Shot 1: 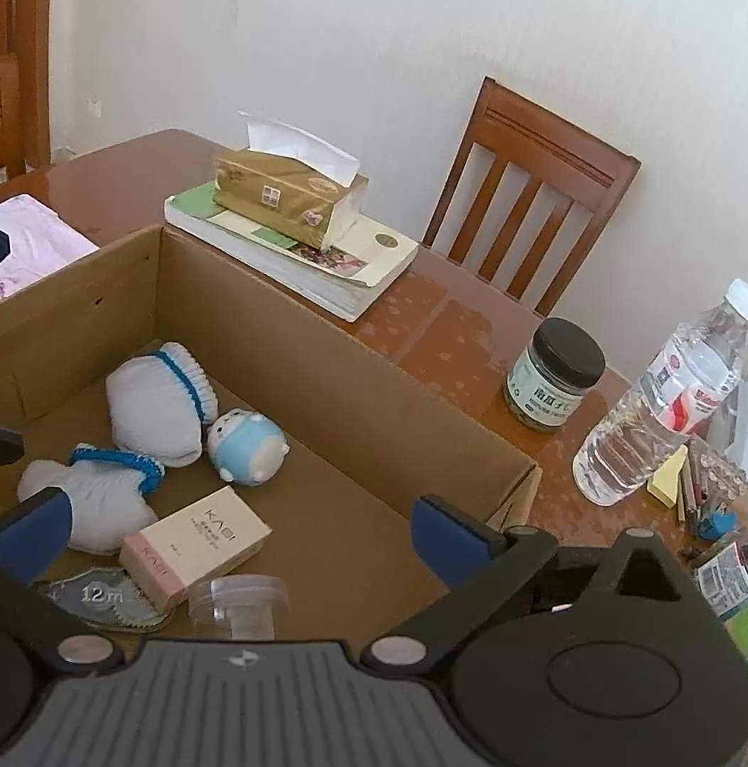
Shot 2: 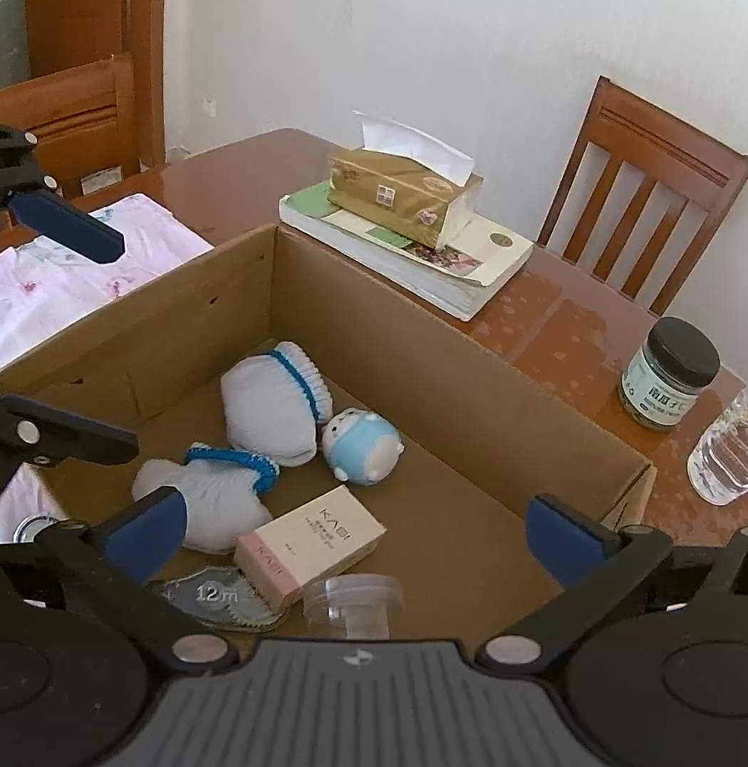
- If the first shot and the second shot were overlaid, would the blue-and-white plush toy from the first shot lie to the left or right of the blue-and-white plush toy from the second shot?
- left
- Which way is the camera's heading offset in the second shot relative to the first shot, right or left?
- left
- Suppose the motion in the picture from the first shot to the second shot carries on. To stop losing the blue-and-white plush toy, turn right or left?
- right
